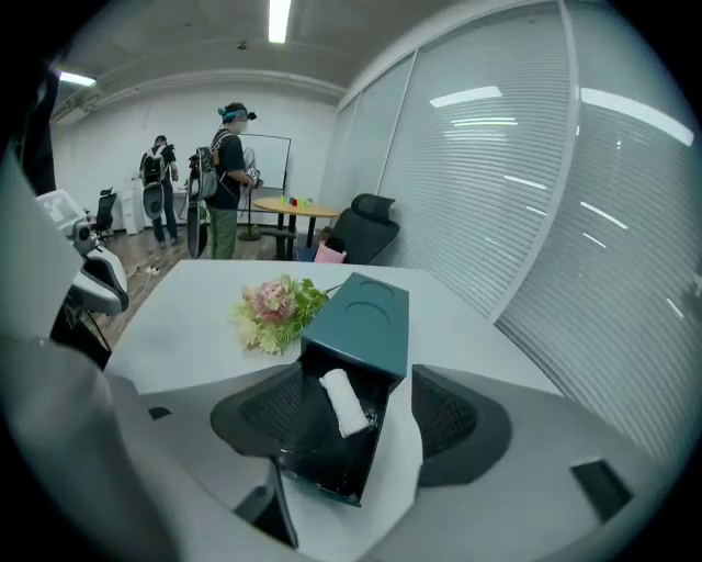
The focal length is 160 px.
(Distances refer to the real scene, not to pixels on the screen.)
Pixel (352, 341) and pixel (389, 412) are 12.5 cm apart.
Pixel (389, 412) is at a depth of 20.9 cm.
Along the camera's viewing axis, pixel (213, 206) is 106.9 cm out.
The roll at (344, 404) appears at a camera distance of 17.6 cm.
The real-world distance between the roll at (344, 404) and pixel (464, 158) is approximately 97.6 cm.
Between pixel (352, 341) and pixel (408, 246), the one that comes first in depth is pixel (352, 341).
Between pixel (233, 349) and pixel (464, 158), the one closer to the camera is pixel (233, 349).
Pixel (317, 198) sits 306.4 cm from the camera.
